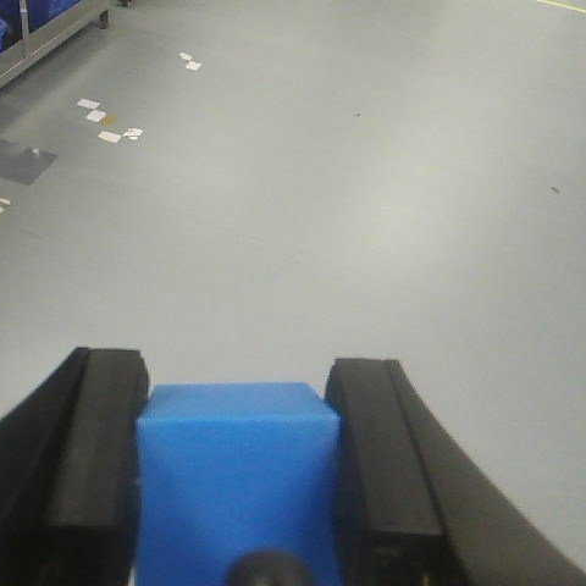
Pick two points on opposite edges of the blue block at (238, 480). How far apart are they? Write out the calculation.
Real size ≈ 3.3 cm
Endpoints: (238, 383), (238, 557)
Apparent size = 557 − 383 = 174 px
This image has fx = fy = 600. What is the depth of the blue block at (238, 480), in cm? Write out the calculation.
Depth = focal length × real size ÷ apparent size = 600 × 3.3 ÷ 174 = 11.4 cm
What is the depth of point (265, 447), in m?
0.109
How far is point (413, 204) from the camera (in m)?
1.855
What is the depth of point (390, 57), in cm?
257.2
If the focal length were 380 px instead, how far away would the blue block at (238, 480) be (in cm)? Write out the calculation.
Depth = focal length × real size ÷ apparent size = 380 × 3.3 ÷ 174 = 7.2 cm
